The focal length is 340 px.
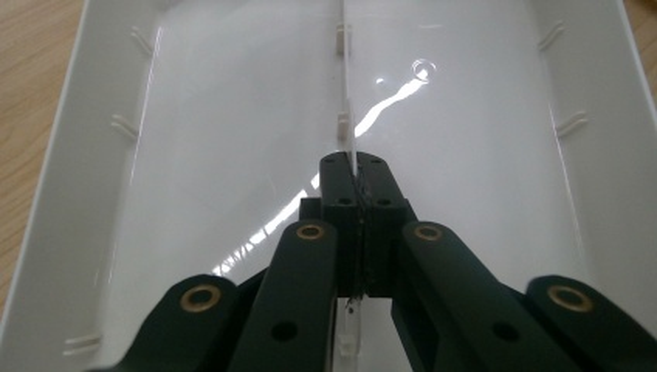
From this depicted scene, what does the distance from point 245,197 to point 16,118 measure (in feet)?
0.332

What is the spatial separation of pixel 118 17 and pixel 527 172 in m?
0.165

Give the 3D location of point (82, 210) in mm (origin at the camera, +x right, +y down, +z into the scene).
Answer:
(-82, 8, 112)

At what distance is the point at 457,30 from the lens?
143 mm

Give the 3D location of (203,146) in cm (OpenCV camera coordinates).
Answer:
(-4.9, -1.6, 13.1)

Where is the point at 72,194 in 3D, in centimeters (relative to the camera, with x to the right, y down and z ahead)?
(-8.4, 0.3, 10.9)

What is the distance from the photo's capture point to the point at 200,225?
122 mm

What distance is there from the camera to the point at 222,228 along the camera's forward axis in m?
0.122

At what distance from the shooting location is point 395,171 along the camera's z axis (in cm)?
12.7

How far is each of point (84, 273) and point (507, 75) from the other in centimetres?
17.4

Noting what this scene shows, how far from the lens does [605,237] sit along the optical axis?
0.378 ft

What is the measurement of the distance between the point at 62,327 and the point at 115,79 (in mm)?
87

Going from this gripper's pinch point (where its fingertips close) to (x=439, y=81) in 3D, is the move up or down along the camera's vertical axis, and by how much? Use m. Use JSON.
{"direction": "up", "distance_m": 0.050}

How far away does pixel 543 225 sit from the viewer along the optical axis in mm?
121

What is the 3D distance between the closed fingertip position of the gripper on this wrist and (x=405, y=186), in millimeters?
24

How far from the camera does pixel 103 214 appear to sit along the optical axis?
11.9cm

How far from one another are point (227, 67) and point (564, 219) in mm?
144

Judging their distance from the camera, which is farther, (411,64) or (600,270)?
(411,64)

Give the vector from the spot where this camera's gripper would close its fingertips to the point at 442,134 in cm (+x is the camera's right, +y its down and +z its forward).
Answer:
(3.5, -2.8, 1.8)

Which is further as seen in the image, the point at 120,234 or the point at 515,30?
the point at 515,30

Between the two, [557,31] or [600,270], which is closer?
[600,270]

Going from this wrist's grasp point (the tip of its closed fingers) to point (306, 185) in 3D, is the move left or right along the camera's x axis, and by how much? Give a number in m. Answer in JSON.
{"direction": "left", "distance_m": 0.018}

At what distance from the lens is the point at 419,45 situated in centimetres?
14.2

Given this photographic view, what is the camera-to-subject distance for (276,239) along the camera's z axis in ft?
0.397

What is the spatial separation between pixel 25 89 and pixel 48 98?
0.44 inches
